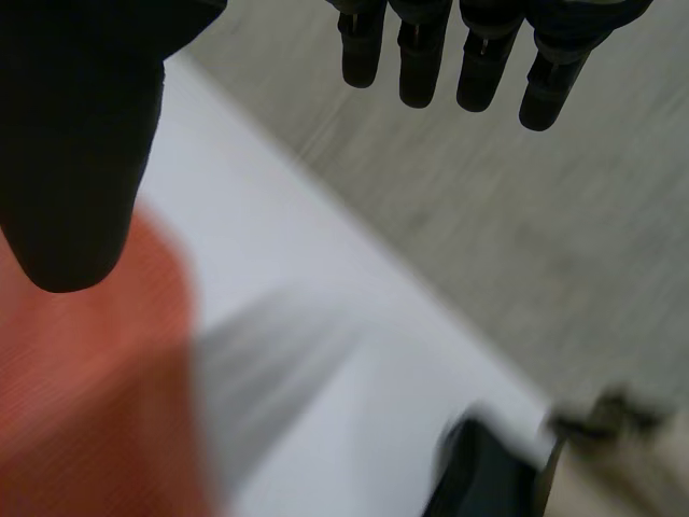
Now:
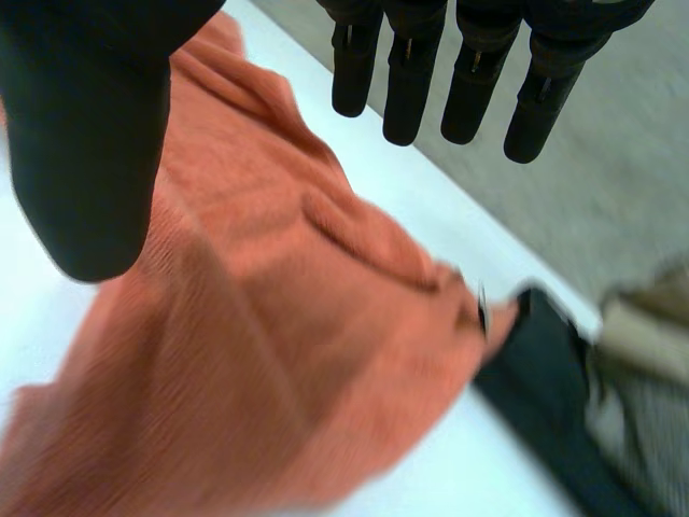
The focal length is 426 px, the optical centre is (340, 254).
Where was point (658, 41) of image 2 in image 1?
[590, 143]
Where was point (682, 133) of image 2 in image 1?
[616, 230]
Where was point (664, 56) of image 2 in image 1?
[597, 157]
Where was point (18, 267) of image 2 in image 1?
out of view
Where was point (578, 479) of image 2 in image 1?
out of view
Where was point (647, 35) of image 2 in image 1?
[581, 136]
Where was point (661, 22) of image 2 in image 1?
[592, 126]
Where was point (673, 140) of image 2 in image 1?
[608, 236]
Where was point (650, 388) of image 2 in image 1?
out of view
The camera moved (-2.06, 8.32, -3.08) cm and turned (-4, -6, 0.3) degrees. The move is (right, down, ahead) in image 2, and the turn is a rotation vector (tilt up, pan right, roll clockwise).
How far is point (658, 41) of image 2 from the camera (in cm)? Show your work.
Match in image 1: (590, 143)
Lens distortion: small
With the camera's turn undone = (590, 143) rotated by (4, 6, -0.3) degrees = (660, 100)
Shift in y = 100 − 41 = 59 px
Pixels from centre = 100 − 254 = -154 px
Depth = (focal length × move down − pixels from centre × move ahead) / shift = (426 × 8.32 − (-154) × (-3.08)) / 59 = (3544.32 − 474.32) / 59 = 3070 / 59 = 52.0 cm
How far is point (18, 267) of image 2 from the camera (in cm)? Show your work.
Match in image 1: out of view, so can't triangulate
Depth ≈ 18.7 cm
